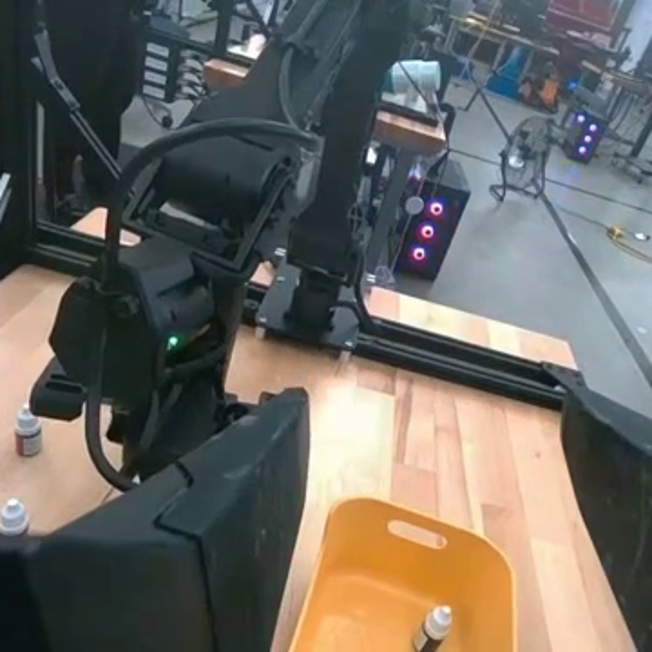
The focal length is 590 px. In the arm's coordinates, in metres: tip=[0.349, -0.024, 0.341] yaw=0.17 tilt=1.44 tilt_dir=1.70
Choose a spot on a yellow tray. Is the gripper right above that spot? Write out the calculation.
Yellow tray: at (404, 564)
Where the gripper would land: below the image
Offset right in the image ≈ 0.115 m
Offset up in the image ≈ 0.238 m
Image right, in the arm's axes = (cos(yaw), sin(yaw)) = (cos(0.17), sin(0.17)) = (0.986, 0.169)
Image up, in the arm's axes = (-sin(yaw), cos(yaw)) = (-0.169, 0.986)
Move = offset right × image right + offset up × image up = 0.115 × (0.986, 0.169) + 0.238 × (-0.169, 0.986) = (0.073, 0.254) m
New position = tip + move = (0.349, -0.024) + (0.073, 0.254) = (0.422, 0.230) m
Length of the move = √(0.073² + 0.254²) = 0.264 m
Lined up (within 0.02 m)? 0.264 ≥ 0.02, so no
